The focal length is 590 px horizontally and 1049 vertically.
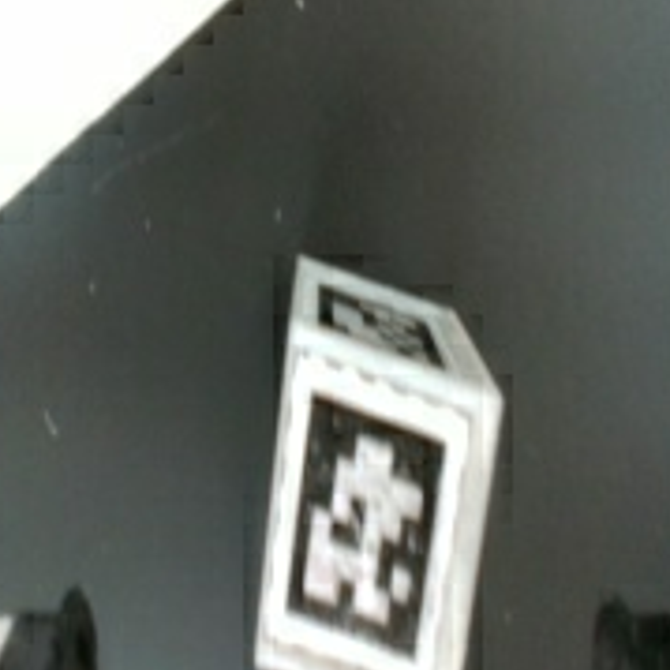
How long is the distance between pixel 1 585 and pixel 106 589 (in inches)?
0.85

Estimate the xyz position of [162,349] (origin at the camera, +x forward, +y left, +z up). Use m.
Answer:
(0.113, 0.033, -0.002)

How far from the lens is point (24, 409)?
0.114 meters

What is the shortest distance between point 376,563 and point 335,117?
47 mm

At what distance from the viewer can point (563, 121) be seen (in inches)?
4.31

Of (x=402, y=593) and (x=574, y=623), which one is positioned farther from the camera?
(x=574, y=623)

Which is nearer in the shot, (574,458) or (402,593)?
(402,593)

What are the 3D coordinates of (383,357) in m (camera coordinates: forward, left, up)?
(0.085, -0.007, -0.002)

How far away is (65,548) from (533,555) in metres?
0.094

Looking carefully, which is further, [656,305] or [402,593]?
[656,305]

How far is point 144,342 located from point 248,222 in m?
0.024

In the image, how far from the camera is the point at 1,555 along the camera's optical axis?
118 mm

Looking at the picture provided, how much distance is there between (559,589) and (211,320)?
0.075 metres

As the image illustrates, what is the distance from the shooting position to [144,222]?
0.110m

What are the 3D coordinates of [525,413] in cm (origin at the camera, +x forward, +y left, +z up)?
(11.6, -3.7, -0.9)

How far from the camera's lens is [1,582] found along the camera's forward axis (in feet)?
0.388

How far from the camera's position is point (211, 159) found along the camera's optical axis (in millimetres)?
109

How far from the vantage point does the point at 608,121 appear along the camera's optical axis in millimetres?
110

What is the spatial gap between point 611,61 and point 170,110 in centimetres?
8.0

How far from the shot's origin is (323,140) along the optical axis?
10.9 centimetres

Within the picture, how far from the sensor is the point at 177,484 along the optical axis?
11.6 centimetres
